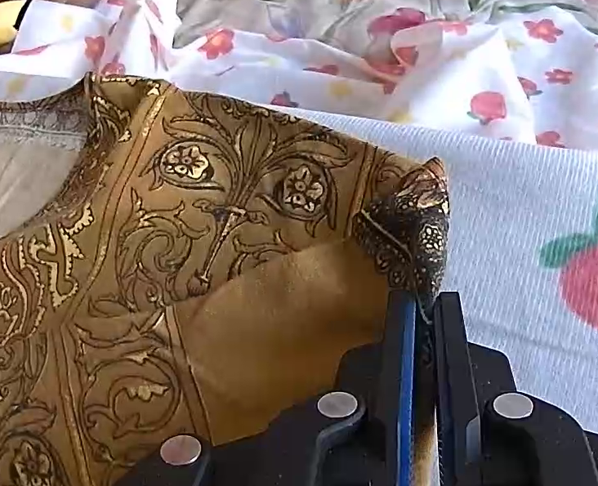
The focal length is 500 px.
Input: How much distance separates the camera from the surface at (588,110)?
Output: 421 mm, roughly.
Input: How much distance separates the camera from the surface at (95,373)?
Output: 139 mm, roughly.
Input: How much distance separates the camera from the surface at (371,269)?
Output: 137 mm, roughly.
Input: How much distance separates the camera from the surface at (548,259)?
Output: 135 mm, roughly.
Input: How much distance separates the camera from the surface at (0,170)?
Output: 196 mm, roughly.
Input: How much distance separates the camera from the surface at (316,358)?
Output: 130 mm, roughly.
